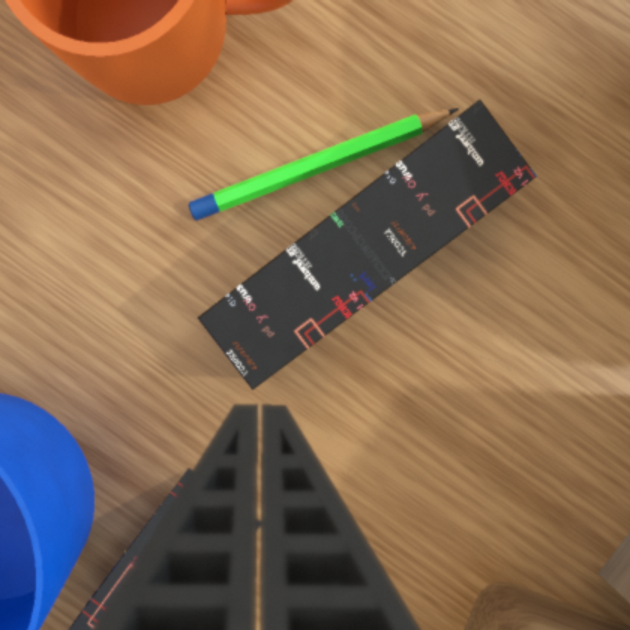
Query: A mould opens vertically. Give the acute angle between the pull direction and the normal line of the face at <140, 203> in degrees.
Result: About 0°.
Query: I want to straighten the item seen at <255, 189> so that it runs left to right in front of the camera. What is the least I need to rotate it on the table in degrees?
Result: About 20°.
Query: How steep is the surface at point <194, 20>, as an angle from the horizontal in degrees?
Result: About 90°.
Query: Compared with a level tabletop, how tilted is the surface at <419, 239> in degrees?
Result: About 0°.
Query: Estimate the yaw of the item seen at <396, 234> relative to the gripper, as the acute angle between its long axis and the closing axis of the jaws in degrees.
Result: About 38°.
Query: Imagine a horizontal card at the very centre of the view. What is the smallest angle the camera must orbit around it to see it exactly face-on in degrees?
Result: About 2°.
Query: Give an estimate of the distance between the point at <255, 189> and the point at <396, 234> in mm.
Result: About 77 mm.
